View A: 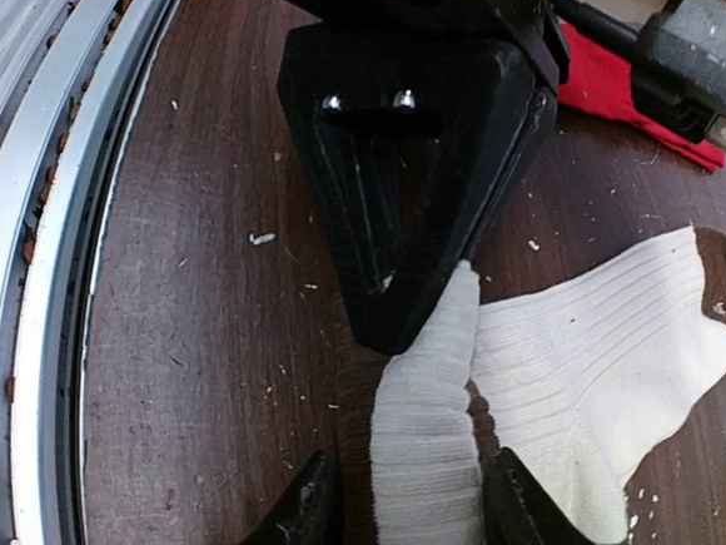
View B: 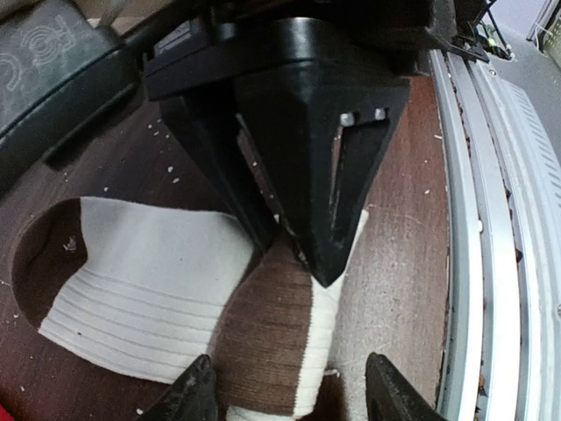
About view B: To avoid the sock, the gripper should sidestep right.
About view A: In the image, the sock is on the right.
